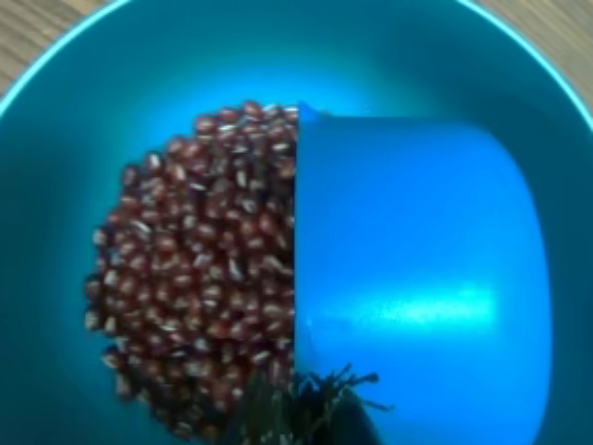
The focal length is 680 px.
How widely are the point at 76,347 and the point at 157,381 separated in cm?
2.6

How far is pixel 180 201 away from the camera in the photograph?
0.679 feet

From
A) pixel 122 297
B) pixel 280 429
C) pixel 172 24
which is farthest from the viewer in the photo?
pixel 122 297

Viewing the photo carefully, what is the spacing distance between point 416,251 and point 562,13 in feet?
0.660

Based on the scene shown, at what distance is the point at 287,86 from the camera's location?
20.9 centimetres

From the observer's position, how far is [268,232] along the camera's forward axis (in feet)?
0.667

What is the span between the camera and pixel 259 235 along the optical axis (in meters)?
0.204

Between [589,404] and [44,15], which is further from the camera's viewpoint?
[44,15]

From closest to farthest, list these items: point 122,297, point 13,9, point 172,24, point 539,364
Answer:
point 539,364
point 172,24
point 122,297
point 13,9

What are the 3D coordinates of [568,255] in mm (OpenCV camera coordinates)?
(74, 9, 182)

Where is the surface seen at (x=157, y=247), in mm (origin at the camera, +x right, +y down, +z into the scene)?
(-41, 7, 206)

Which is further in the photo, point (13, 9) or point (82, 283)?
point (13, 9)

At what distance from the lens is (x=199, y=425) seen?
0.699 feet

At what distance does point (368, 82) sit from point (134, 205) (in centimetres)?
8.1

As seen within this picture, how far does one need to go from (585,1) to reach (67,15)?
0.209 metres

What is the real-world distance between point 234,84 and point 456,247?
11.0 cm

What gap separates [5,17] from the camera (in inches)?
9.95

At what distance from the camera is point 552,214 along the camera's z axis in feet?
0.601

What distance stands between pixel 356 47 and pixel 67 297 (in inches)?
4.34

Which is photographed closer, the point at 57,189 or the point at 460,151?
the point at 460,151

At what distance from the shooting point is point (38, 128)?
0.167 m

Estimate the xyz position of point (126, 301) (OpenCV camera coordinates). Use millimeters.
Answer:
(-51, 23, 206)

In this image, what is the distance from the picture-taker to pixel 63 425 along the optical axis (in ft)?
0.610
